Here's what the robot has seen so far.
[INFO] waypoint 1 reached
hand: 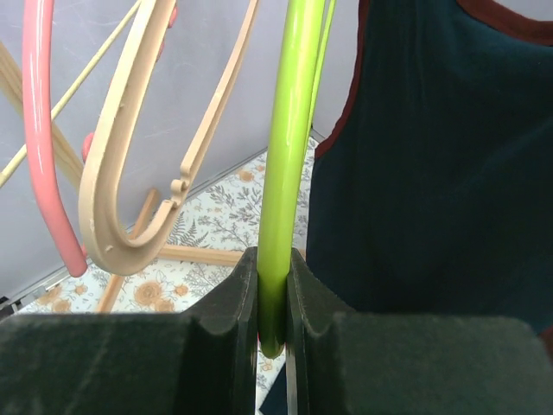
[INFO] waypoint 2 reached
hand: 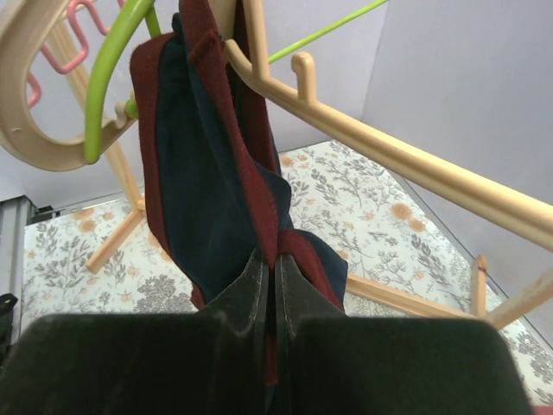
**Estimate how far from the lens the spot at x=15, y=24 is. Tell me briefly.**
Maybe 0.13 meters.

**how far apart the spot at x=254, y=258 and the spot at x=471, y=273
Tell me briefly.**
My estimate is 0.57 meters.

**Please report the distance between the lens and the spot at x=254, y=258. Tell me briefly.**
The depth is 0.12 meters.

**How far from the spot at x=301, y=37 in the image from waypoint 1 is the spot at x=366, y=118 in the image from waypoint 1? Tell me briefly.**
It's about 0.27 meters.

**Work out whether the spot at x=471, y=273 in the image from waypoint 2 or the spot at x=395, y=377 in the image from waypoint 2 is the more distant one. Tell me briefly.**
The spot at x=471, y=273 in the image from waypoint 2 is deeper.

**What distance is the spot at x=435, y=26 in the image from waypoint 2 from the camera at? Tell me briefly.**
The spot at x=435, y=26 in the image from waypoint 2 sits about 0.55 meters away.

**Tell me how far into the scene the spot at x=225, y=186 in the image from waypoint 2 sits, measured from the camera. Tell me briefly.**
0.14 meters or so.

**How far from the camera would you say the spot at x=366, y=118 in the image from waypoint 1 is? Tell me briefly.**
Maybe 0.35 meters.

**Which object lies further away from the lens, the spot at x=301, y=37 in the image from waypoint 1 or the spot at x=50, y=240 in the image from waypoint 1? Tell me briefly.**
The spot at x=50, y=240 in the image from waypoint 1 sits farther back.

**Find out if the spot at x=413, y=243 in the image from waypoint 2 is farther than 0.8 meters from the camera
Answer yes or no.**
no

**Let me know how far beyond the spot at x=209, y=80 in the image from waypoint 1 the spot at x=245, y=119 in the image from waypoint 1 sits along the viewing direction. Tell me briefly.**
My estimate is 0.12 meters.

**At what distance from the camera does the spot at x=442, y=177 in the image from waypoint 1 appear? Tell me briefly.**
It's roughly 0.29 meters from the lens.

